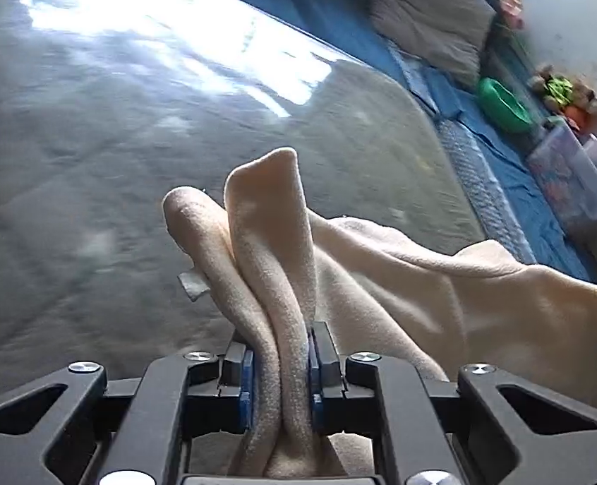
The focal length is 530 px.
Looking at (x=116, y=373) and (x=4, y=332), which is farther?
(x=116, y=373)

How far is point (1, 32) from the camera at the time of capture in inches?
10.80

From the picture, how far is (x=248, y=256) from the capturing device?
148mm

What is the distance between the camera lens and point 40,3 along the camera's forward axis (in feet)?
1.021

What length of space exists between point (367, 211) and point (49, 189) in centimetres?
25.2

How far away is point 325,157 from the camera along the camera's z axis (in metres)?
0.426

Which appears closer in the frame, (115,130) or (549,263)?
(115,130)

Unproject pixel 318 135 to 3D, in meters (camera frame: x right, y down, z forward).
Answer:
(0.017, -0.090, 0.438)

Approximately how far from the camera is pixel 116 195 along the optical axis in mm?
269

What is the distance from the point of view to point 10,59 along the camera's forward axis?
268 millimetres

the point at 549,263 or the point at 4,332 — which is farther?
the point at 549,263

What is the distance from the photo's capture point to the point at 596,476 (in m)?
0.059

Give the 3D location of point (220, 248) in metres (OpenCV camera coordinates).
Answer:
(-0.022, 0.002, 0.150)

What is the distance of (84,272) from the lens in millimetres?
231

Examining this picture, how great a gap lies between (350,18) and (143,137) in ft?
5.291

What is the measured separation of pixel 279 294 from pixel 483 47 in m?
2.344

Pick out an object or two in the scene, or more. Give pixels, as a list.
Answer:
- glass-topped table [109,106]
- cream fleece garment [427,283]
